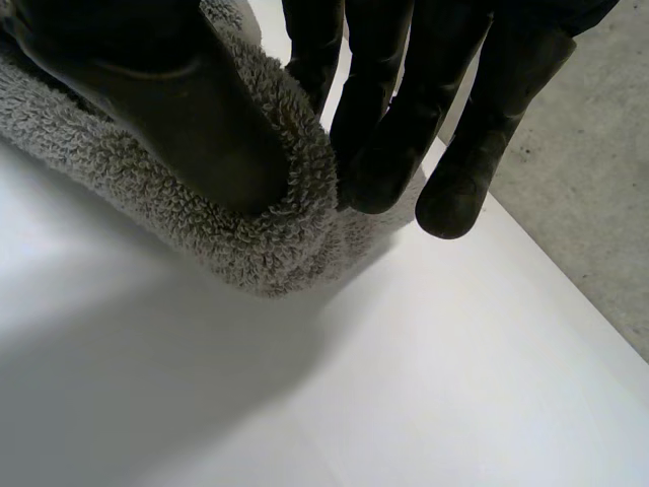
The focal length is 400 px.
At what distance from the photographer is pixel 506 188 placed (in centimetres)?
60.9

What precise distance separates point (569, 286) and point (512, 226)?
0.115m

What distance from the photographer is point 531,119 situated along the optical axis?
22.08 inches

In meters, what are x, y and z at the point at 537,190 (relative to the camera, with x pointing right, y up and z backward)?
(0.316, 0.073, -0.578)

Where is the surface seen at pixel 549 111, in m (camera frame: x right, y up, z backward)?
(0.314, 0.177, -0.544)

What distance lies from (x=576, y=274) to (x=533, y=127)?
0.736 ft

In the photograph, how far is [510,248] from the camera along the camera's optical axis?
484 mm

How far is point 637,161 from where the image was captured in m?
0.507

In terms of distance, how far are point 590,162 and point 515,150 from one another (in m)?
0.097

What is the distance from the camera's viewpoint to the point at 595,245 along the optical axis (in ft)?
1.846

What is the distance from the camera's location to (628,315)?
56.4 cm

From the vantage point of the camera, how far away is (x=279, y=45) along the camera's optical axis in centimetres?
45.8

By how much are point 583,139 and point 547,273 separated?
18.9 cm

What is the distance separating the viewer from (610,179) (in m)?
0.527

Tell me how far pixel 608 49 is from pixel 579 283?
1.042 ft

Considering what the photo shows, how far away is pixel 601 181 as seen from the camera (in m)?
0.533

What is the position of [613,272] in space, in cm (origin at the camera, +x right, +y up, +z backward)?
(41.2, -4.6, -55.9)
